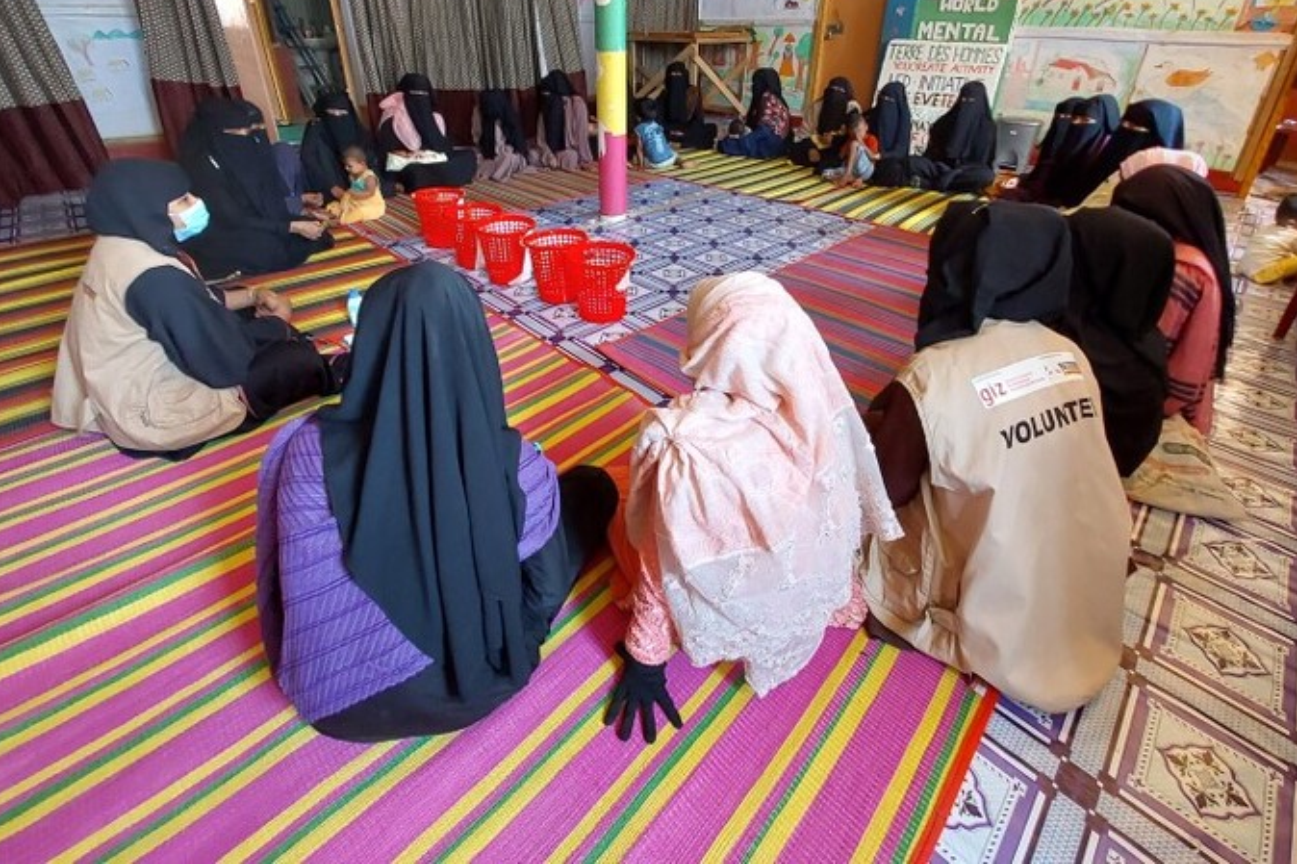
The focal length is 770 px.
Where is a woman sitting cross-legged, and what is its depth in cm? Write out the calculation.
Location: (999, 474)
Edges: (984, 208), (1015, 697)
Size in pixels = √((1015 - 984)² + (697 - 208)²) = 490 px
True size ≈ 83.8 cm
Distance = focal length · true size / size in pixels = 770 · 83.8 / 490 = 131.7 cm
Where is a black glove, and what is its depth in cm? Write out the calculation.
Location: (639, 699)
Edges: (626, 647), (645, 741)
Size in pixels = √((645 - 626)² + (741 - 647)²) = 96 px
True size ≈ 16.6 cm
Distance = focal length · true size / size in pixels = 770 · 16.6 / 96 = 133.1 cm
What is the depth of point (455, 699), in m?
1.246
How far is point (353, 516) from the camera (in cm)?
111.3
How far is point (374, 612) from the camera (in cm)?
116.1
